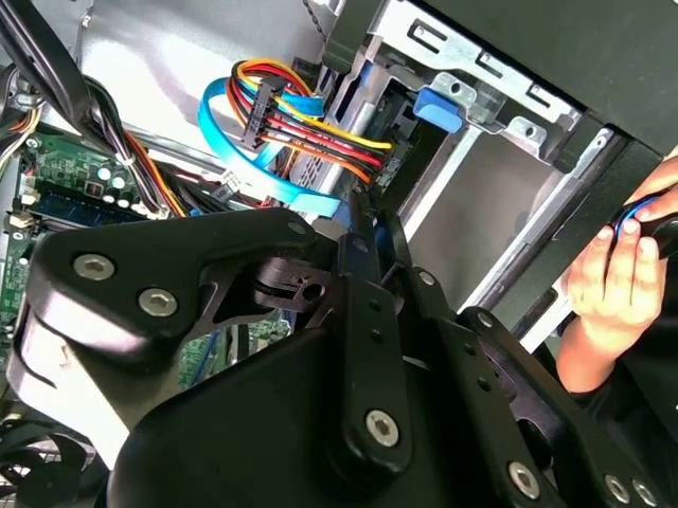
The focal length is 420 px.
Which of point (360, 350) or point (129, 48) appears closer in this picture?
point (360, 350)

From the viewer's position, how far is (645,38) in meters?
0.128

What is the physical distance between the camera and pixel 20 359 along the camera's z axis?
7.4cm

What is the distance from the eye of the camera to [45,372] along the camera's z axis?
0.072 metres

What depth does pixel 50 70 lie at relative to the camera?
149 millimetres

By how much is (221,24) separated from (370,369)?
0.254m

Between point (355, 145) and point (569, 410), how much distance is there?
10.1 centimetres

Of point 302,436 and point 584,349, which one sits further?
point 584,349

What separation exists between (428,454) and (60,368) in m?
0.064

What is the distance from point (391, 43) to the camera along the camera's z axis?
121 millimetres

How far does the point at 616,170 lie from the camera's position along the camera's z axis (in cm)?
15.3

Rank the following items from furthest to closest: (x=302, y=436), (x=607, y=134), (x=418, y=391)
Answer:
(x=607, y=134)
(x=418, y=391)
(x=302, y=436)

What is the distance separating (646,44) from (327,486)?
15.5 cm

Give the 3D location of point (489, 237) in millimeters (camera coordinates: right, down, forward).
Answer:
(79, -7, 216)

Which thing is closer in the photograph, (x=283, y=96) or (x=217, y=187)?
(x=283, y=96)

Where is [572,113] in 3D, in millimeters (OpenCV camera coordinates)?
(82, -48, 144)

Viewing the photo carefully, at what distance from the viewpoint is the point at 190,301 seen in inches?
2.89

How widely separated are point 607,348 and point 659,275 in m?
0.133

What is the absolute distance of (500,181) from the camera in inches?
8.63

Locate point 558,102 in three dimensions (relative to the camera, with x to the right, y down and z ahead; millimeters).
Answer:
(74, -50, 139)

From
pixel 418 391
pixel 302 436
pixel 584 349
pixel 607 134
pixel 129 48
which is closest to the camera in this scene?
pixel 302 436

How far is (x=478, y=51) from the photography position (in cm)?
12.5

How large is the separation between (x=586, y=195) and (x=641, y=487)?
107 mm
